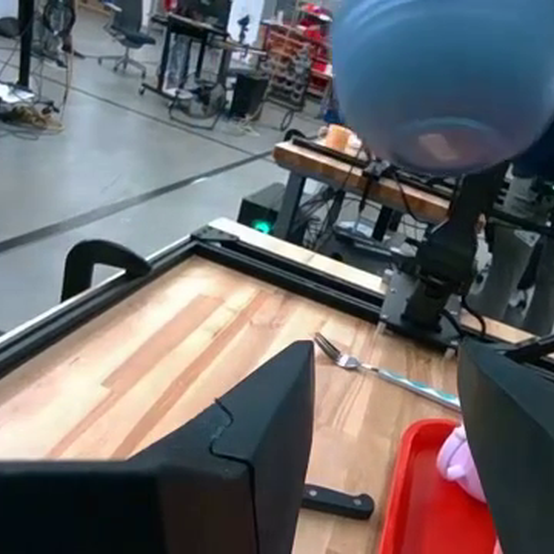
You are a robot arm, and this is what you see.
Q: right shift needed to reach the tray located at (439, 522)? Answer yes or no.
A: Yes
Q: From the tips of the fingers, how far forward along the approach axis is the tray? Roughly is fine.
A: 25 cm
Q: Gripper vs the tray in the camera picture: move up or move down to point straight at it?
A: Down
